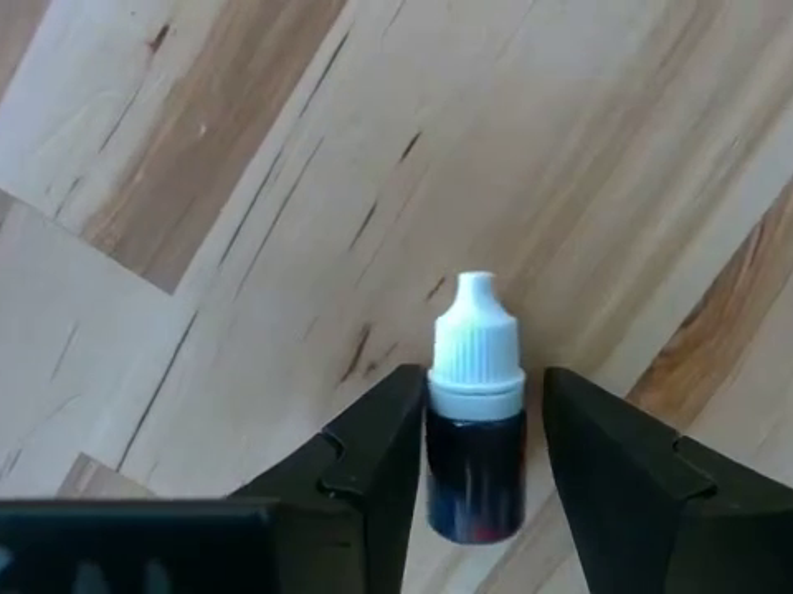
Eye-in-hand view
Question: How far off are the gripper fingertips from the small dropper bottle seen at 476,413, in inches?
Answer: 0.8 in.

